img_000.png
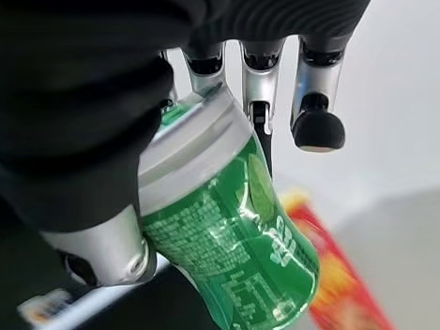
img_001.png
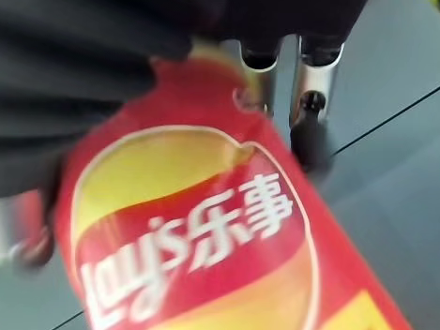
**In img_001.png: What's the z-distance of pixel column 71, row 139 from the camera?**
about 68 millimeters

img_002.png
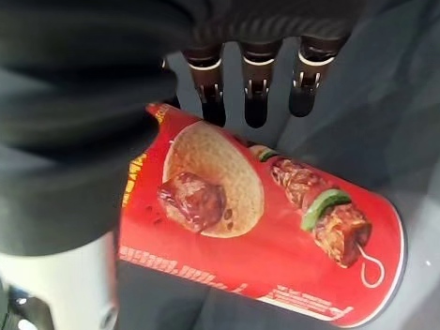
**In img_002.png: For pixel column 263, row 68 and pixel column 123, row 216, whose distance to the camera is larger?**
pixel column 263, row 68

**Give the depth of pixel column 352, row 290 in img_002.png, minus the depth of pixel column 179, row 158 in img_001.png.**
47 millimeters

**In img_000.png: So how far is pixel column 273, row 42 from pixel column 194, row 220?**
about 76 millimeters

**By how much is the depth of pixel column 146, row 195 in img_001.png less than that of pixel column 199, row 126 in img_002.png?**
46 millimeters

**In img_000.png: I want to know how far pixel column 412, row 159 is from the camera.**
about 866 millimeters

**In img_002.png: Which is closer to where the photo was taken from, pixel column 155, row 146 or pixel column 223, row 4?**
pixel column 223, row 4

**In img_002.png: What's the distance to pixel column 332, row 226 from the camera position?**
about 114 millimeters

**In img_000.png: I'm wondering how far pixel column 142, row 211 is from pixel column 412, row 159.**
about 984 millimeters

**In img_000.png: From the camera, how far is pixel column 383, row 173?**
about 877 millimeters

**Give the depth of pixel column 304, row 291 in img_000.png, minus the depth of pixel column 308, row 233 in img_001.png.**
51 millimeters

